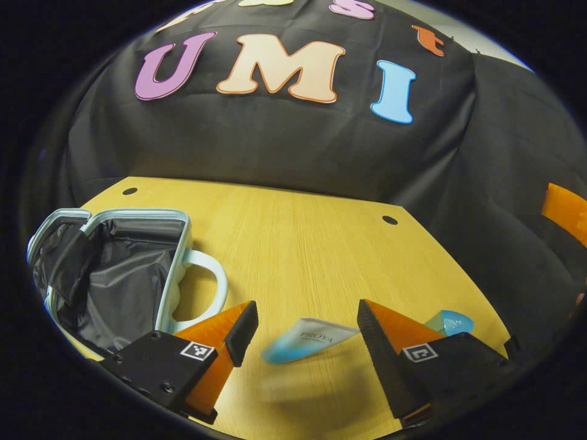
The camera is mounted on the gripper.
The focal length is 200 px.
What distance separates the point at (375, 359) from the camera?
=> ~7.8 cm.
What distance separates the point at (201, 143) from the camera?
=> ~49.9 cm.
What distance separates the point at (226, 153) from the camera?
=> ~52.8 cm.
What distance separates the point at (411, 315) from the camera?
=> ~22.5 cm.
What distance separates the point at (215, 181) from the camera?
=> ~58.2 cm.
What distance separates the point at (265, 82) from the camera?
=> ~39.8 cm.
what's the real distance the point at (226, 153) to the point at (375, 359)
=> ~60.2 cm.
